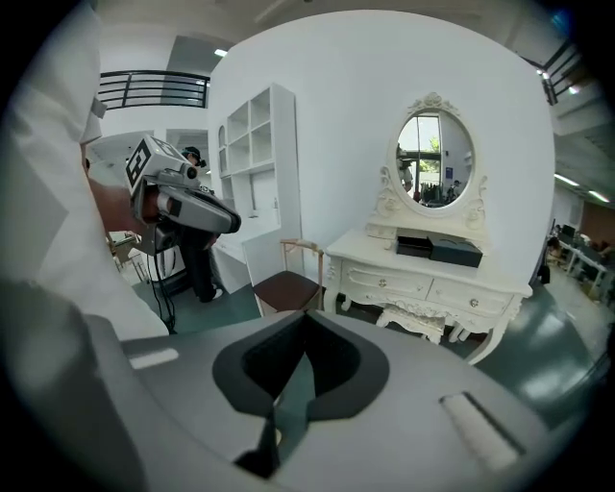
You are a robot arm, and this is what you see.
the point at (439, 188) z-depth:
65.8 cm
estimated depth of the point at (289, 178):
113.8 cm
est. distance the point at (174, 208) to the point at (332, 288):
76.6 cm
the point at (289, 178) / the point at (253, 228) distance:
52.1 cm
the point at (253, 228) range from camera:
119.3 cm
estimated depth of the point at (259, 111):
100.0 cm
